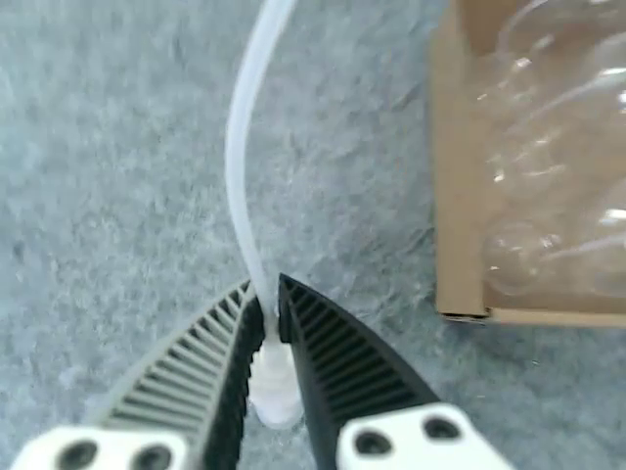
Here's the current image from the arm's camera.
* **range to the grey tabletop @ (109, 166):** 25.4 cm
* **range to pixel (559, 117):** 24.6 cm
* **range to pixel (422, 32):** 26.3 cm
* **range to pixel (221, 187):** 24.9 cm
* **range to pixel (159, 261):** 24.0 cm
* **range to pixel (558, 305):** 22.7 cm
